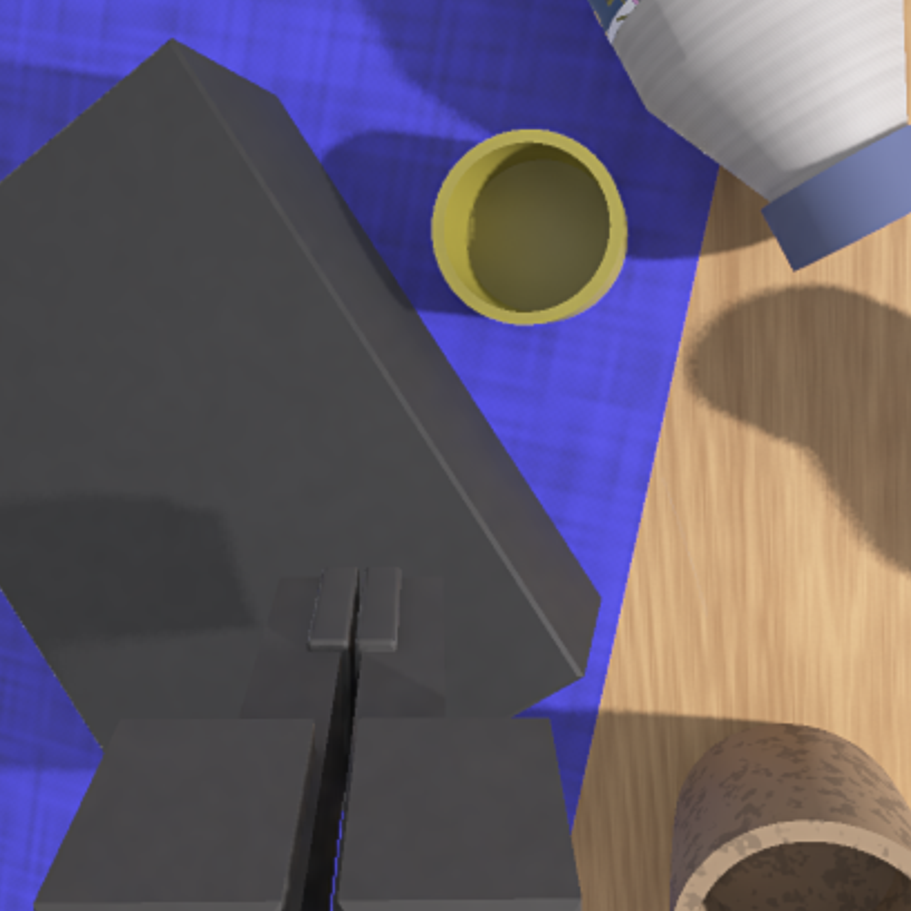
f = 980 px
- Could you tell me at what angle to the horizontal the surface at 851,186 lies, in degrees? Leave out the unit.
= 10
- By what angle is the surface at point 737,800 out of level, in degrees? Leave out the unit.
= 89
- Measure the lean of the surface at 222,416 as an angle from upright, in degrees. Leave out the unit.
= 90
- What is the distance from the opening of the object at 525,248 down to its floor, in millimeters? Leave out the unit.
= 22
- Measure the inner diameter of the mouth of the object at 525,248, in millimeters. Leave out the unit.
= 32
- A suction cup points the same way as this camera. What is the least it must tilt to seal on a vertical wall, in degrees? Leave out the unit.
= 75
